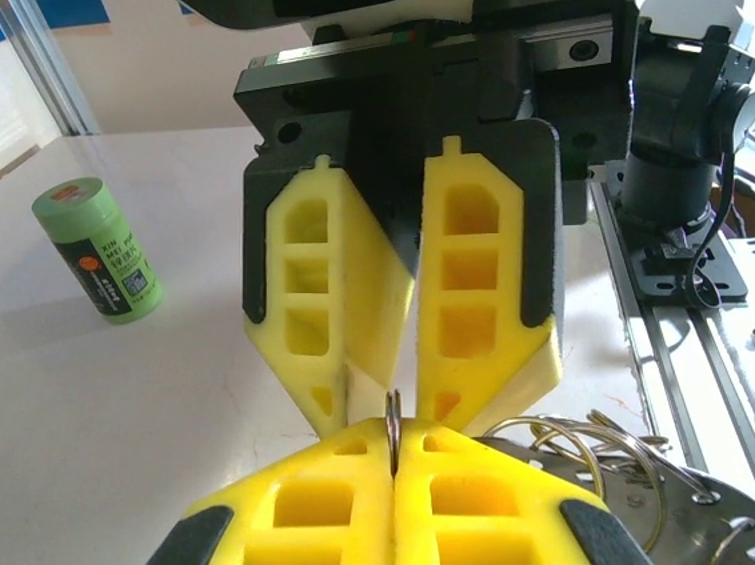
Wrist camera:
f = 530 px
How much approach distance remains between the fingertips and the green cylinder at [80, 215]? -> I'd say 261mm.
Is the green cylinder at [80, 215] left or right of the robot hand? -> Left, as far as I can tell.
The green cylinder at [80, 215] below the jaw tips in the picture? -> No.
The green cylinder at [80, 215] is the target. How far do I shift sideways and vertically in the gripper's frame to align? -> You'd move 213mm to the left and 58mm down.
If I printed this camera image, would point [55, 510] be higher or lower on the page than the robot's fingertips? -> Point [55, 510] is lower in the camera image.
